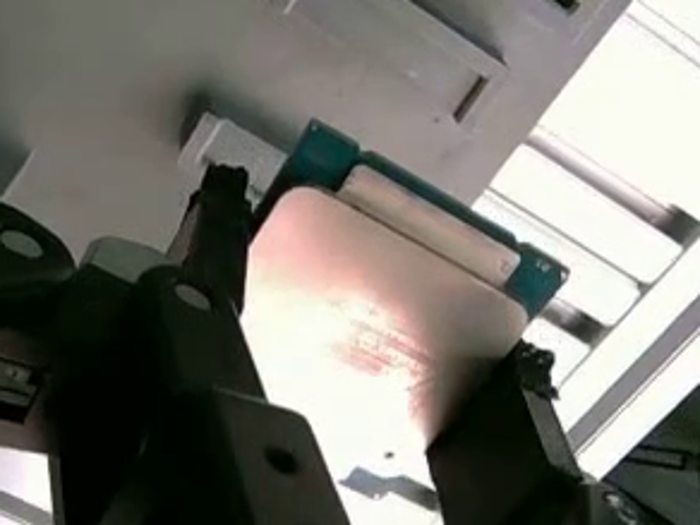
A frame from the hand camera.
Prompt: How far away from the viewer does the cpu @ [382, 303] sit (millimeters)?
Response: Close to 145 mm.

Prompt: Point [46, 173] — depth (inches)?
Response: 10.1 in from the camera.

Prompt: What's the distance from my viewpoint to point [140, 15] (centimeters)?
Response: Looks like 23.8 cm.

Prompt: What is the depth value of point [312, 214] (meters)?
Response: Estimated at 0.135 m.

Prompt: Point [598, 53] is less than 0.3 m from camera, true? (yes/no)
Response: Yes

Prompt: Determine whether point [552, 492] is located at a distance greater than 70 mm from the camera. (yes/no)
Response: Yes

